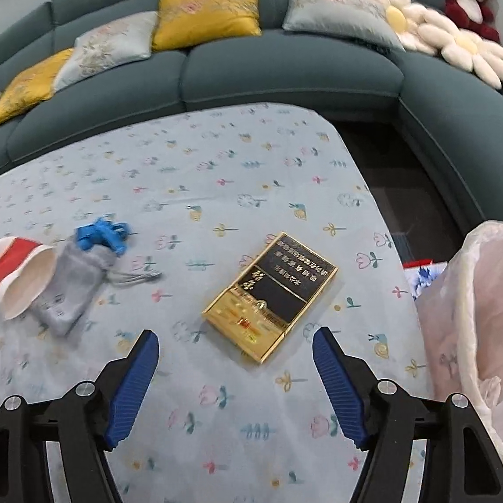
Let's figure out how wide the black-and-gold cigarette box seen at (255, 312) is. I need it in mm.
I'd put it at 53 millimeters.
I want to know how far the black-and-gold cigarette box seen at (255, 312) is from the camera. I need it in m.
0.186 meters.
